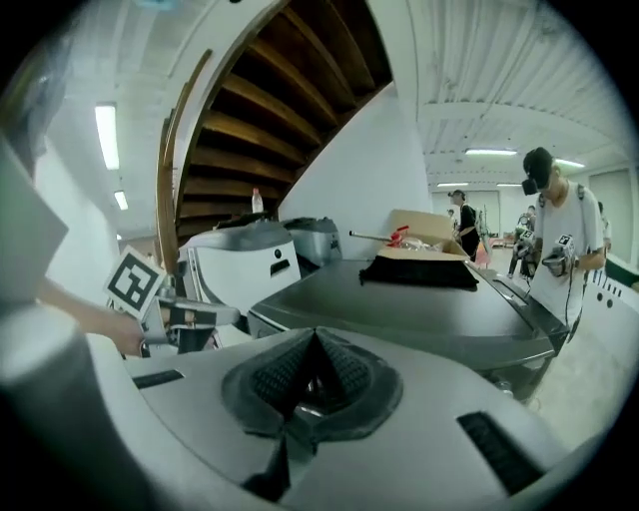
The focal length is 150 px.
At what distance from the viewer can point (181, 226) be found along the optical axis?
1.21 meters

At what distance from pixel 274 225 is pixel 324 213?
1.02m

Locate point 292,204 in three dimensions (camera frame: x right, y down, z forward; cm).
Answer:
(-33.6, -62.0, 184.5)

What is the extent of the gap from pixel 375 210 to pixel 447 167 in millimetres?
4009

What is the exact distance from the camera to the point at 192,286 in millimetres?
662

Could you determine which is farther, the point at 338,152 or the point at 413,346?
the point at 338,152

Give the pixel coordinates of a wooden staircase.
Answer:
[271, 100]

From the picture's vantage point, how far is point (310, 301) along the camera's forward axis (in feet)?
1.17

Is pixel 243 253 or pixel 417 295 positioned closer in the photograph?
pixel 417 295

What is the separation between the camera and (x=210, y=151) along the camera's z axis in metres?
0.91

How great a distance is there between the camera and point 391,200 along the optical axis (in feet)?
4.62

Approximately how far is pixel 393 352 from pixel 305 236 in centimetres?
118.7

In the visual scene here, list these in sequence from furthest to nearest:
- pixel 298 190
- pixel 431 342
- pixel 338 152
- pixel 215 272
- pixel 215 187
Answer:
pixel 298 190, pixel 338 152, pixel 215 187, pixel 215 272, pixel 431 342

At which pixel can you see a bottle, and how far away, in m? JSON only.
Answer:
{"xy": [256, 202], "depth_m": 0.847}

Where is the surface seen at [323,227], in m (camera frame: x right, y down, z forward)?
(0.046, -0.221, 1.271)

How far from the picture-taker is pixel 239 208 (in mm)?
1620

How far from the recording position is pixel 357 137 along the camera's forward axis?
1.34 metres

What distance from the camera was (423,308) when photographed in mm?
254

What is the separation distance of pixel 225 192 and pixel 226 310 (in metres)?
1.47
